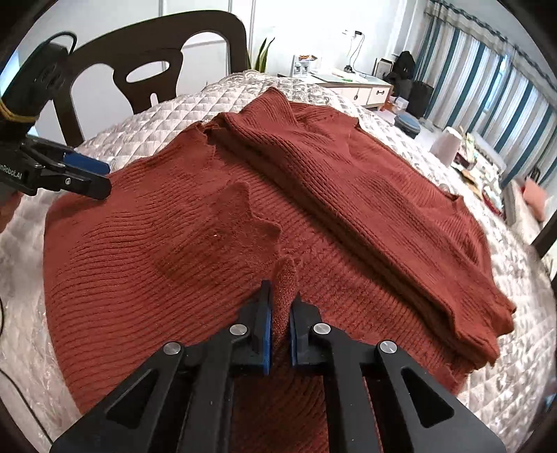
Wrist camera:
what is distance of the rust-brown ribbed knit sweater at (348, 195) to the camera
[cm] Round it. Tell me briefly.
About 15 centimetres.
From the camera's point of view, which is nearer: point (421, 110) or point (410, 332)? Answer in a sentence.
Point (410, 332) is closer.
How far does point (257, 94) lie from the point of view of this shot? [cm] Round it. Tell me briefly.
31 centimetres, roughly.
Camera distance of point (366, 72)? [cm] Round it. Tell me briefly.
203 centimetres, roughly.
